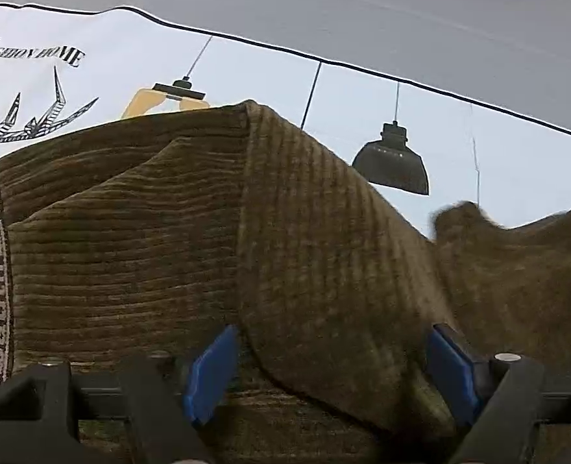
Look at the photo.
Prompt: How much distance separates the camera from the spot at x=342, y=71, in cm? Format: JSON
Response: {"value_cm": 37.4}

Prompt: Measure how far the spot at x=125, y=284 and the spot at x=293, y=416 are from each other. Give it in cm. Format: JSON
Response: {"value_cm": 10.6}

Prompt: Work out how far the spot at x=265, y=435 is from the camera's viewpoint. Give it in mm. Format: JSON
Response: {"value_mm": 195}

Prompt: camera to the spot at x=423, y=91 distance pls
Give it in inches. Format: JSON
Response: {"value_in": 14.8}

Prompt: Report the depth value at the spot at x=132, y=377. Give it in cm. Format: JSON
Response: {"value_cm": 9.3}

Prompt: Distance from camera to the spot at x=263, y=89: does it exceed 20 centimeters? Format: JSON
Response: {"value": true}

